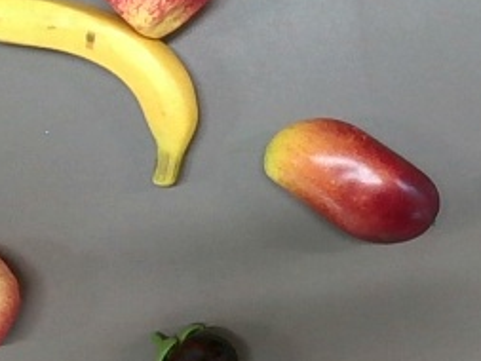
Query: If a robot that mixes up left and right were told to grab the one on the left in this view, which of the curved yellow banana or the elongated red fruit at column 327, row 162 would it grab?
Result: the elongated red fruit
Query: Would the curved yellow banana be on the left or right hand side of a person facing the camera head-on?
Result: right
